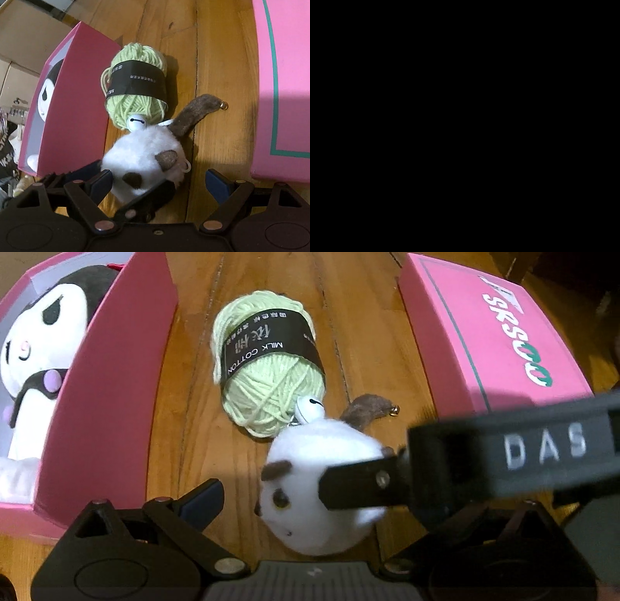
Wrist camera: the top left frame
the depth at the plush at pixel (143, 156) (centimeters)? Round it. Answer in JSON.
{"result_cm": 15}
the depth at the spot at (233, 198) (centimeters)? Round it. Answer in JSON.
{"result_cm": 7}
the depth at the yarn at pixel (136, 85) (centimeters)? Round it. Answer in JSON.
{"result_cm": 19}
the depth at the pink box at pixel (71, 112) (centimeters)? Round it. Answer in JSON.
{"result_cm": 26}
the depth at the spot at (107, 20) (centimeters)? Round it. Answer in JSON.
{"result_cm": 51}
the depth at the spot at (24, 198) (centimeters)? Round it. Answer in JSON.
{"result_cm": 6}
